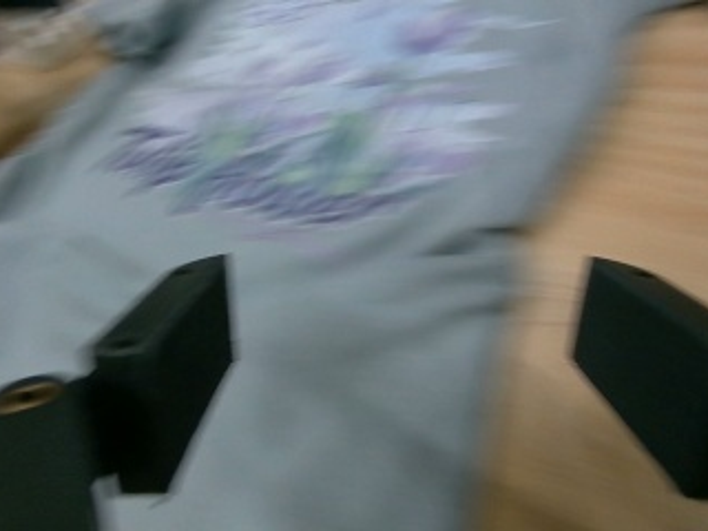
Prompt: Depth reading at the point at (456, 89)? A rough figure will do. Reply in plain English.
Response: Along the camera's viewing axis, the point at (456, 89) is 7 inches out.

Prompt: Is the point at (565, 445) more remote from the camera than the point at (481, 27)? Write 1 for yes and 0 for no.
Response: 0

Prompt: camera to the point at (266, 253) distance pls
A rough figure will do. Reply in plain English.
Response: The range from the camera to the point at (266, 253) is 7 inches.

